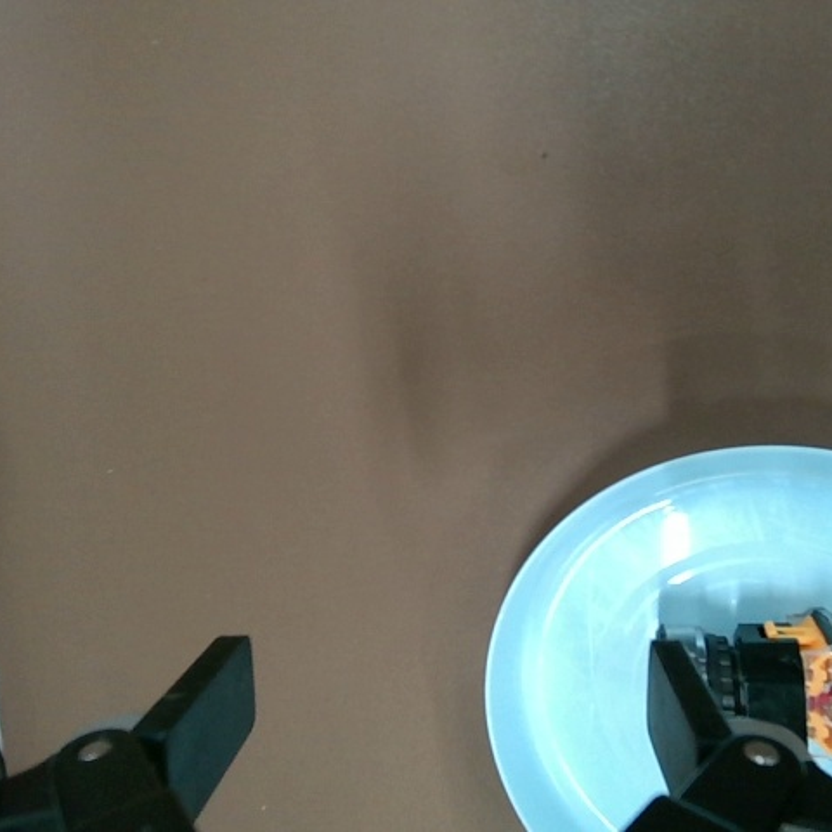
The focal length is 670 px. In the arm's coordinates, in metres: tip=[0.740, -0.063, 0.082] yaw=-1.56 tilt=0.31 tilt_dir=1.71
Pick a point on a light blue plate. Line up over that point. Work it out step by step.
Light blue plate: pixel (591, 590)
Where the gripper would land: (519, 585)
Error right in the image ≈ 0.022 m
Error up in the image ≈ -0.005 m
Image right, in the arm's axes = (cos(yaw), sin(yaw)) = (cos(-1.56), sin(-1.56)) = (0.011, -1.000)
Image up, in the arm's axes = (-sin(yaw), cos(yaw)) = (1.000, 0.011)
Move = error right × image right + error up × image up = 0.022 × (0.011, -1.000) + (-0.005) × (1.000, 0.011) = (-0.005, -0.022) m
Target = tip + move = (0.740, -0.063) + (-0.005, -0.022) = (0.735, -0.085) m
Length of the move = √((-0.005)² + (-0.022)²) = 0.023 m
Lined up to begin with (within 0.02 m)? 0.023 ≥ 0.02, so no
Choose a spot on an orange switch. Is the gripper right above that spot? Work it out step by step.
Orange switch: pixel (798, 678)
Where the gripper would land: (519, 585)
Error right in the image ≈ 0.085 m
Error up in the image ≈ -0.018 m
Image right, in the arm's axes = (cos(yaw), sin(yaw)) = (cos(-1.56), sin(-1.56)) = (0.011, -1.000)
Image up, in the arm's axes = (-sin(yaw), cos(yaw)) = (1.000, 0.011)
Move = error right × image right + error up × image up = 0.085 × (0.011, -1.000) + (-0.018) × (1.000, 0.011) = (-0.017, -0.085) m
Target = tip + move = (0.740, -0.063) + (-0.017, -0.085) = (0.723, -0.148) m
Length of the move = √((-0.017)² + (-0.085)²) = 0.087 m
Lined up (within 0.02 m)? 0.087 ≥ 0.02, so no
